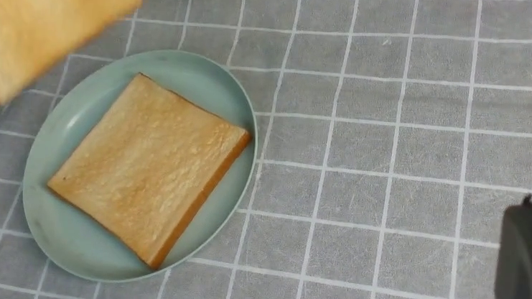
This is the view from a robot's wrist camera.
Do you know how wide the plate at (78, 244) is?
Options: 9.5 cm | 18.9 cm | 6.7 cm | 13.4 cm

18.9 cm

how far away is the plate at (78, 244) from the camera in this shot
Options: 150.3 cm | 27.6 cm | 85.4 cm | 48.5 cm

48.5 cm

